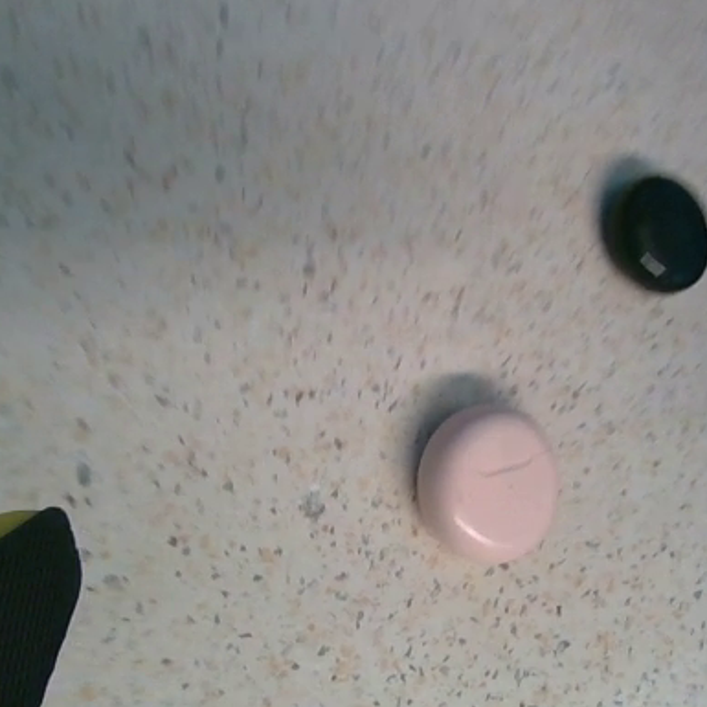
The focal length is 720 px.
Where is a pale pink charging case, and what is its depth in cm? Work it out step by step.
Location: (489, 483)
Endpoints: (487, 406), (487, 562)
Size in pixels = 562 - 406 = 156 px
Real size ~ 4.7 cm
Distance = focal length * real size / size in pixels = 720 * 4.7 / 156 = 21.7 cm
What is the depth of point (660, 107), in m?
0.32
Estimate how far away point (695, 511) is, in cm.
28.9
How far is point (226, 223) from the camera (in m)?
0.21
